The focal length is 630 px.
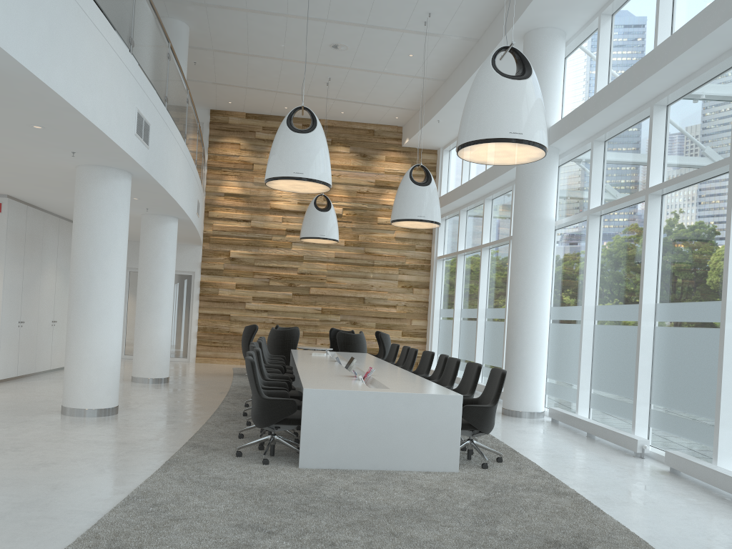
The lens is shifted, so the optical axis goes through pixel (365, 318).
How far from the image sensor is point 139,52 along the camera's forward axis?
7521mm

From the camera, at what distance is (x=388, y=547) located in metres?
3.88

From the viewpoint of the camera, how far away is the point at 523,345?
9969 millimetres

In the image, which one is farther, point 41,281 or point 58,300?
point 58,300

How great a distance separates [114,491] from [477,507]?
275 centimetres

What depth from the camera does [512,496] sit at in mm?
5231

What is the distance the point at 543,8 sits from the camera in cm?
939

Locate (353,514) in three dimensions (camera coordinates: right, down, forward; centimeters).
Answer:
(-9, 139, 450)

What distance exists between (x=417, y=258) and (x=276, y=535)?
13.8m

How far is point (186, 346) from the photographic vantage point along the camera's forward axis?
16836mm

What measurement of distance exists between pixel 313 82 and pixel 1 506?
1216cm

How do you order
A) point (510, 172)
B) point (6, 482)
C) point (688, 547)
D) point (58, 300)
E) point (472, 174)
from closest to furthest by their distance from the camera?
1. point (688, 547)
2. point (6, 482)
3. point (510, 172)
4. point (58, 300)
5. point (472, 174)

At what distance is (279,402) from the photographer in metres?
5.85

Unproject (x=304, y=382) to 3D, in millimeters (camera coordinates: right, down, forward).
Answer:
(-604, 636, 6263)

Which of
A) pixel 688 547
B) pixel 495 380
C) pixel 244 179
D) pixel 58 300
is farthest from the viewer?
pixel 244 179

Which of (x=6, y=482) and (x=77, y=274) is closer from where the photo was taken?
(x=6, y=482)

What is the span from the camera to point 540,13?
9.53 metres

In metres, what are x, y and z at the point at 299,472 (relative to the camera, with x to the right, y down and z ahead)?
(-0.59, 1.37, 5.63)

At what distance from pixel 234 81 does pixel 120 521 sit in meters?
12.6

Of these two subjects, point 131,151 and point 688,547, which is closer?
point 688,547

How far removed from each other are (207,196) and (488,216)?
749 centimetres

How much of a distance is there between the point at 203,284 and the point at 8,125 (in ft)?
34.7

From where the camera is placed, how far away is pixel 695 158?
7.06 m
